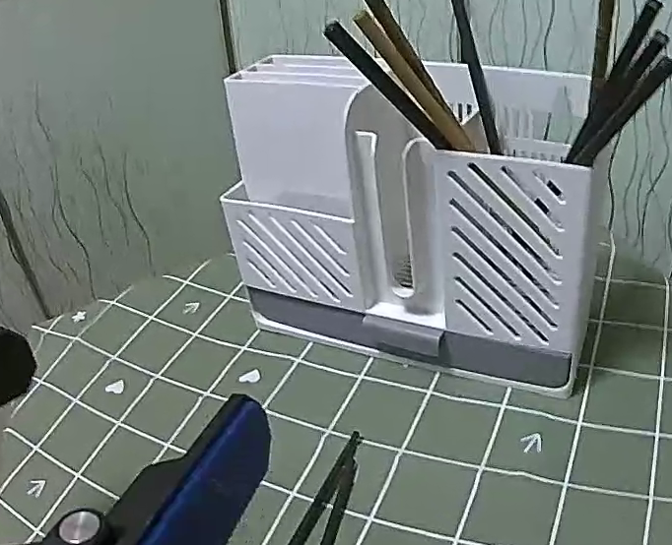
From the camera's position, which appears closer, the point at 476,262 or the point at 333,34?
the point at 333,34

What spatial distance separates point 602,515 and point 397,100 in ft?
0.790

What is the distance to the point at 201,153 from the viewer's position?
1003 mm

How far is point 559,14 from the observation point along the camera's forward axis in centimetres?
56.5

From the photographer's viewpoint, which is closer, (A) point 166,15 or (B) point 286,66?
(B) point 286,66

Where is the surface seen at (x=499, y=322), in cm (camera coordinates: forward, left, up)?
(34.6, -9.5, -3.0)

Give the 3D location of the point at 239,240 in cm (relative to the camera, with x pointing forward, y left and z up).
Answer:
(41.7, 6.7, 2.1)

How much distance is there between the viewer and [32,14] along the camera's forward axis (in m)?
0.695

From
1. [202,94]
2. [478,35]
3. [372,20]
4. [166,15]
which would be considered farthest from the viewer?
[202,94]

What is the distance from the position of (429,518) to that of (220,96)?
844 mm

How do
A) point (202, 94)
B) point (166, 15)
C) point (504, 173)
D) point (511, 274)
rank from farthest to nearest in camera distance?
1. point (202, 94)
2. point (166, 15)
3. point (511, 274)
4. point (504, 173)

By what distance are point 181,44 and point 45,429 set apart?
676mm

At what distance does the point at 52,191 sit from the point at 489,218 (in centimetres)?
71.3

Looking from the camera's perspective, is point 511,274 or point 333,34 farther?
point 511,274

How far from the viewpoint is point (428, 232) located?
34.1 centimetres

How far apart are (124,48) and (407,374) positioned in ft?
2.254

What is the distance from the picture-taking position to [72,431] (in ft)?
1.316

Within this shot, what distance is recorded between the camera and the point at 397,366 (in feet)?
1.332

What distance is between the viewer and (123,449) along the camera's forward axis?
384 millimetres

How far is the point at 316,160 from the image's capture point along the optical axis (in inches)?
14.48

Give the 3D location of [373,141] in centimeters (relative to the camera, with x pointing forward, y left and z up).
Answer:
(32.4, -1.9, 7.1)

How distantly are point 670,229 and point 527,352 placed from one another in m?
0.368

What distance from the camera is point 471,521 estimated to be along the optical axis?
0.985 ft
